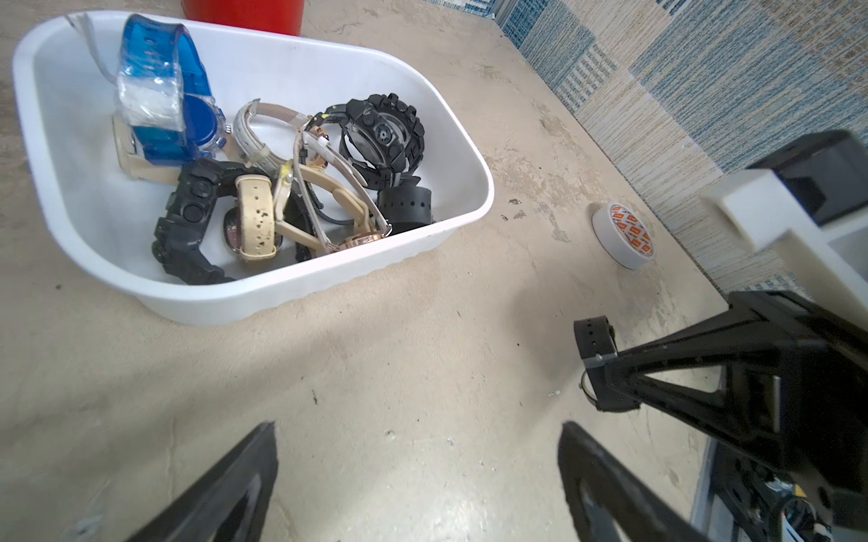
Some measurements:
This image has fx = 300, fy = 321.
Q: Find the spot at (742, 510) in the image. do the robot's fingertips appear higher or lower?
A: In the image, the robot's fingertips appear higher than the spot at (742, 510).
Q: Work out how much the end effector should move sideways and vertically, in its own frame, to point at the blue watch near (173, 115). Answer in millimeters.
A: In gripper coordinates, pointing the fingers straight at the blue watch near (173, 115) calls for a shift of 112 millimeters to the left and 82 millimeters up.
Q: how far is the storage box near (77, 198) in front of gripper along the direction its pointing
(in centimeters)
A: Approx. 5.6 centimeters.
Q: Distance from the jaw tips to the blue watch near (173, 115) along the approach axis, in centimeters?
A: I'd say 8.9 centimeters.
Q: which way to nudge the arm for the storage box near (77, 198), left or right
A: I'm going with left.
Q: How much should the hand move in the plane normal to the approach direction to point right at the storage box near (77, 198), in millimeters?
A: Move the gripper 136 millimeters to the left and 55 millimeters up.
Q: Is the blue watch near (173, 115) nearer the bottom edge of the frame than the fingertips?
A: No.
